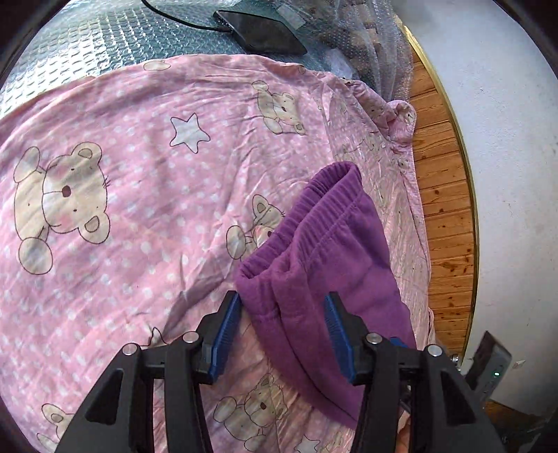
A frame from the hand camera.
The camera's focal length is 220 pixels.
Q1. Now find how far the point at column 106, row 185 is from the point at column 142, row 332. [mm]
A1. 70

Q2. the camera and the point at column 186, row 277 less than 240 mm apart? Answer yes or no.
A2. yes

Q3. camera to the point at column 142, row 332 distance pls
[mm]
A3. 76

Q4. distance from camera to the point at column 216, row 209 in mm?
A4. 118

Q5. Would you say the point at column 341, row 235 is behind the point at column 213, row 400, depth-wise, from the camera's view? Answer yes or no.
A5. yes

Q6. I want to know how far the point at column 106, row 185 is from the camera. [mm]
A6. 73

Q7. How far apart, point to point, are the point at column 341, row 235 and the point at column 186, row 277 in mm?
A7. 114

